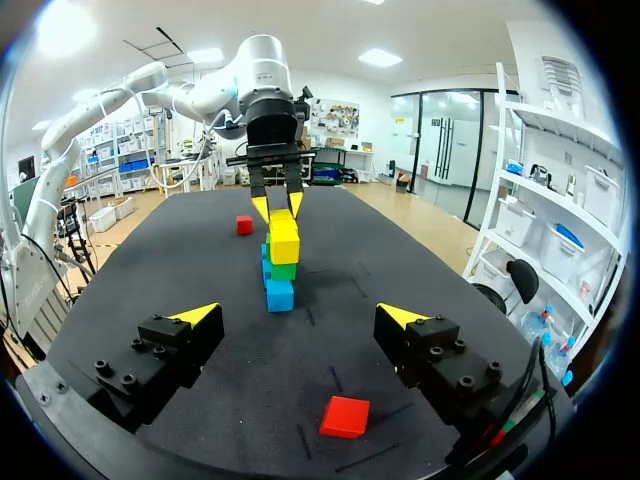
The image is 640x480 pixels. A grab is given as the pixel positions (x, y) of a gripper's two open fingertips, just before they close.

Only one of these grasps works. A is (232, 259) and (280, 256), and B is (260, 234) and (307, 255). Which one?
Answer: B

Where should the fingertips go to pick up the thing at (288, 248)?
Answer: [[261, 247], [304, 246]]

